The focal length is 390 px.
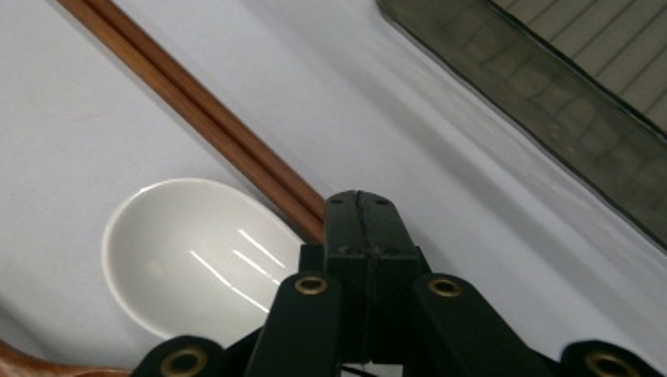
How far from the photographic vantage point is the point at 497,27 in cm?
11.7

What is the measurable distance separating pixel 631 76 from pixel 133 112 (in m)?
0.18

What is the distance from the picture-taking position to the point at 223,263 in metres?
0.11

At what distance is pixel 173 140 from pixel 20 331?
0.227ft

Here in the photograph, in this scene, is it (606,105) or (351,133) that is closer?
(606,105)

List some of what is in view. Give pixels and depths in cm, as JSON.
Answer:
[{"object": "white spoon", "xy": [196, 255], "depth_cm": 11.3}]

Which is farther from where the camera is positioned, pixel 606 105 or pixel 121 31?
pixel 121 31

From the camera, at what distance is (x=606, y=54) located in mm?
149

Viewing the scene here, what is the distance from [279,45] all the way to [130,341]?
109 millimetres

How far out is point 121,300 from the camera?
0.10 metres

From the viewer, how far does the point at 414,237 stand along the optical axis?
12.1 cm

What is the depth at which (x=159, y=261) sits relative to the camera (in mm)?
112

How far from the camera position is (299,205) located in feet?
0.40

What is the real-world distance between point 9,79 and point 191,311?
0.11 m

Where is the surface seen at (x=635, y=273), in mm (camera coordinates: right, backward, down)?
(91, -120, 26)

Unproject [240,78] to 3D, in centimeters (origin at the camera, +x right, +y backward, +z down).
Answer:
(-3.3, -13.8, -3.9)

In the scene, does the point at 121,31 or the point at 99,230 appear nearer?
the point at 99,230

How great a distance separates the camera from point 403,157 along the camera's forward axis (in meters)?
0.13
